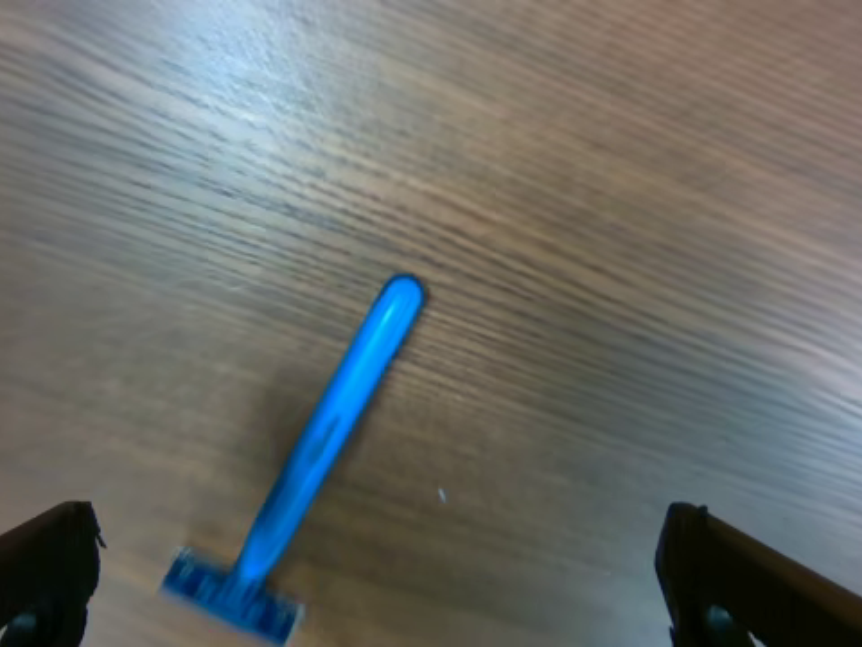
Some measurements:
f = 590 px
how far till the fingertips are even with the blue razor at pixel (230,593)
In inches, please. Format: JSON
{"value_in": 1.8}

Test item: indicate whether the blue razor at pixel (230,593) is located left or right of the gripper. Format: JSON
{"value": "left"}

